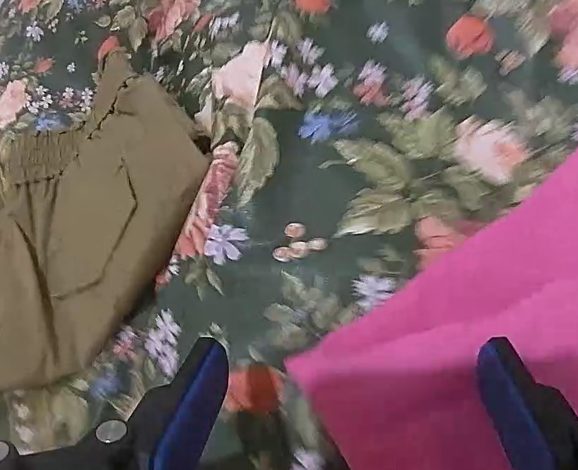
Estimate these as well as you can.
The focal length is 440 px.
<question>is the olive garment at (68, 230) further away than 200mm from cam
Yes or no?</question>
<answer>Yes.</answer>
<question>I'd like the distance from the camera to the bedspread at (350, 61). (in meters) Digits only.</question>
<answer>0.201</answer>
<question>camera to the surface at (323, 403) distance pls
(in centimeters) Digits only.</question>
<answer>13.1</answer>
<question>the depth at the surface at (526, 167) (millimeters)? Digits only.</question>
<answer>172</answer>
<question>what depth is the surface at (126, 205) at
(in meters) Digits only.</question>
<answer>0.268</answer>
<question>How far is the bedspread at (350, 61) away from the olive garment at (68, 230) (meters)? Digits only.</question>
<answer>0.243</answer>
